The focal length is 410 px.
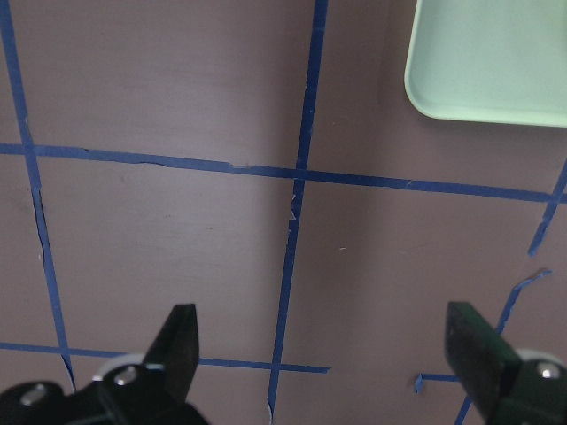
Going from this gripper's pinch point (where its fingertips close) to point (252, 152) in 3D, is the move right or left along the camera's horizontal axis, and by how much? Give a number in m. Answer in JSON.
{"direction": "left", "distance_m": 0.045}

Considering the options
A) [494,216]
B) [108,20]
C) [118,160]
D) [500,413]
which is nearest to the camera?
[500,413]

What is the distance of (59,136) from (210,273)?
183 mm

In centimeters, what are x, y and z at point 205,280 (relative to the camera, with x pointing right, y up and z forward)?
(-8.7, -7.0, 42.1)

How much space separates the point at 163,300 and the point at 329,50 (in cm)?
29.2

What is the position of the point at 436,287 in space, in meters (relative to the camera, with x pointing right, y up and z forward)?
(0.151, -0.079, 0.429)

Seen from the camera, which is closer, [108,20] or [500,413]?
[500,413]

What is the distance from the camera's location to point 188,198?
382mm

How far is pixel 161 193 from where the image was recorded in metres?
0.379

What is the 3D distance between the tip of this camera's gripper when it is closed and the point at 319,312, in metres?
0.291

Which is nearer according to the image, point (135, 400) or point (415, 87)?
point (135, 400)

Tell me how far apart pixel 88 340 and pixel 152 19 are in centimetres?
34.1

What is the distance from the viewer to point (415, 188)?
380 mm

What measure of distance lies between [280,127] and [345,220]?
108 mm

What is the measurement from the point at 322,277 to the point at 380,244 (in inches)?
2.67

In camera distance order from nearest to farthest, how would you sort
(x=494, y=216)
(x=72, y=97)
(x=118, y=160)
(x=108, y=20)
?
(x=108, y=20), (x=72, y=97), (x=118, y=160), (x=494, y=216)

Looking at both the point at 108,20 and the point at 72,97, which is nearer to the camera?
the point at 108,20

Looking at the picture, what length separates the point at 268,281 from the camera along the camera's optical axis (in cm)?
42.3

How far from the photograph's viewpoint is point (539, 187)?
38.1cm

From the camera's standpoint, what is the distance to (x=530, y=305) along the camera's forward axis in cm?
44.1

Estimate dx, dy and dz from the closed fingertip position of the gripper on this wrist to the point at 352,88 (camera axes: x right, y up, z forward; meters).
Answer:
(0.039, 0.140, 0.182)

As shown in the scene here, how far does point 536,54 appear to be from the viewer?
330mm

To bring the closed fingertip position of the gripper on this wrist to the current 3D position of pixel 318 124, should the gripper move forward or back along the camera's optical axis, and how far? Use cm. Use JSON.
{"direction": "forward", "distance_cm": 19.5}

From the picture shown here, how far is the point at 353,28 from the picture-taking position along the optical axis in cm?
32.1

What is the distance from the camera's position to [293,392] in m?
0.495

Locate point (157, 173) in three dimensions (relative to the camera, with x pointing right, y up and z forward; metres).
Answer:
(-0.119, 0.034, 0.371)

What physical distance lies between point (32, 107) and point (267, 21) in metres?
0.208
